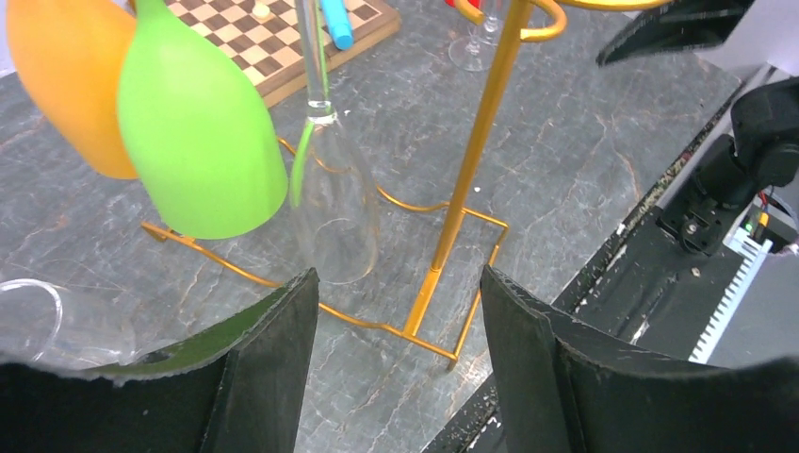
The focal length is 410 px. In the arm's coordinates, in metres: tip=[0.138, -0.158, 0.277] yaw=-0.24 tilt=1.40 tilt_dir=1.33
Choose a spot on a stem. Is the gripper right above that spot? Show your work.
Stem: pixel (320, 109)
Where the gripper would land: (389, 391)
Error right in the picture ≈ -0.037 m
Error up in the picture ≈ 0.081 m
Picture right, in the arm's axes = (cos(yaw), sin(yaw)) = (cos(-0.24), sin(-0.24)) = (0.971, -0.238)
Picture up, in the arm's axes = (-sin(yaw), cos(yaw)) = (0.238, 0.971)
Move = error right · picture right + error up · picture up = -0.037 · (0.971, -0.238) + 0.081 · (0.238, 0.971) = (-0.017, 0.087) m
New position = tip + move = (0.138, -0.158) + (-0.017, 0.087) = (0.121, -0.071) m
Distance to move = √((-0.017)² + 0.087²) = 0.089 m
Lined up (within 0.02 m)? 0.089 ≥ 0.02, so no
